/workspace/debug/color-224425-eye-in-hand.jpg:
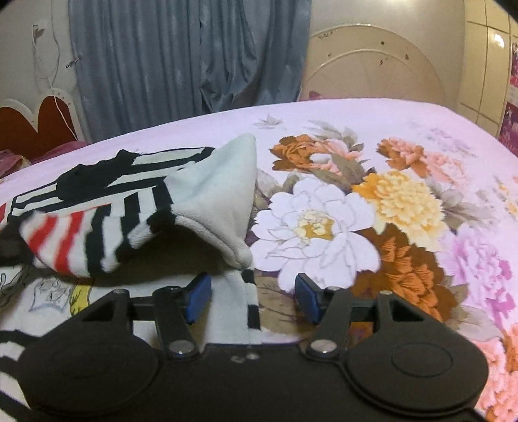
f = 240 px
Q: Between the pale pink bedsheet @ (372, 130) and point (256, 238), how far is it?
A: 307 mm
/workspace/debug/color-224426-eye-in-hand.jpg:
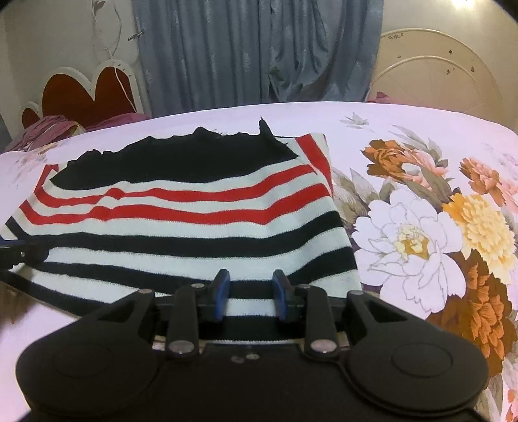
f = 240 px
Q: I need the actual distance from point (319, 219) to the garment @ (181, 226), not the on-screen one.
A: 111 mm
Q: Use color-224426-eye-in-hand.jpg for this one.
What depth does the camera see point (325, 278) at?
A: 145 mm
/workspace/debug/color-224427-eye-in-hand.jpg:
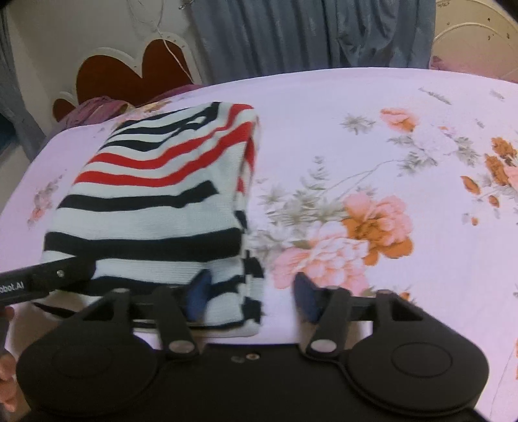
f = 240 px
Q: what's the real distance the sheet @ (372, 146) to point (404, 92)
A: 170 mm
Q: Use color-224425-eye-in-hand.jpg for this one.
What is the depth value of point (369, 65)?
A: 1261 mm
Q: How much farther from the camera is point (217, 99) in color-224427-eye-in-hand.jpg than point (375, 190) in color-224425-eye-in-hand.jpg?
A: 116 mm
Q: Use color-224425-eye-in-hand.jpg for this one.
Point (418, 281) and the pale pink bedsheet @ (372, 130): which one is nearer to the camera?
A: Point (418, 281)
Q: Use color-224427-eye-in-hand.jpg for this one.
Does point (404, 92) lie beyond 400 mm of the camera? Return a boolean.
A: False
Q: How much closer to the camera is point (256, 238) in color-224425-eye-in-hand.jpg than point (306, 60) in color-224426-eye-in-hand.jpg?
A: 865 mm
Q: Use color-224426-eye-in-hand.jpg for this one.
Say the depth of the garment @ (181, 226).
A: 195 mm
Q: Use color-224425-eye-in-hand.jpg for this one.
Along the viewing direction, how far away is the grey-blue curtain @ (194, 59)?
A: 1095 mm
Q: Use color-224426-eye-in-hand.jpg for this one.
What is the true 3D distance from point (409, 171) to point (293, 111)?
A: 235 mm
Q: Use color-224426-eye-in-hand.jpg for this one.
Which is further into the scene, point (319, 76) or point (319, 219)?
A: Point (319, 76)
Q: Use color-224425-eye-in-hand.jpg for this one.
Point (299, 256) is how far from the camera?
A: 188 mm
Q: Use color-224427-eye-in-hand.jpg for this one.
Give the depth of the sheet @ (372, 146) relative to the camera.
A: 207 mm
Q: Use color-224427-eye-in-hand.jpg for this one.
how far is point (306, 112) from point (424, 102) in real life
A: 176 mm
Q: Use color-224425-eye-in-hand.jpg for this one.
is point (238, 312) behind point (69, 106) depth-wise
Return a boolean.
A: False
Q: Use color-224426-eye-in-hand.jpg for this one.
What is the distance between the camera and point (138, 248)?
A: 180 mm
